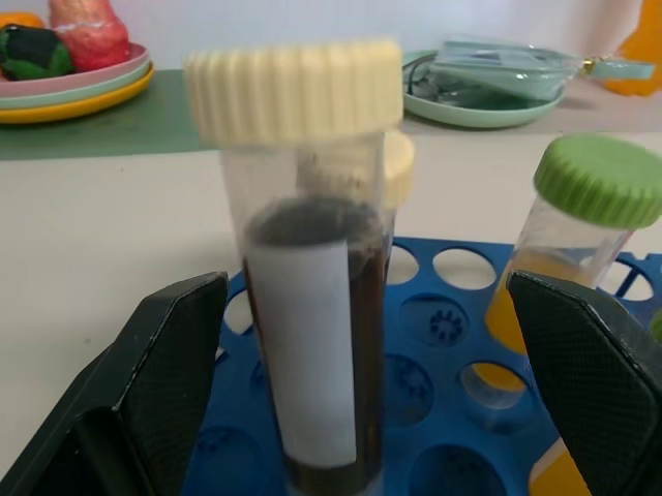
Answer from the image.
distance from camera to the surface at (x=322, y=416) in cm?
8.4 cm
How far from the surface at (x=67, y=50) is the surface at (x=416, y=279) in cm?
41.0 cm
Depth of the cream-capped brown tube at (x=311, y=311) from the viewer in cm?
7.2 cm
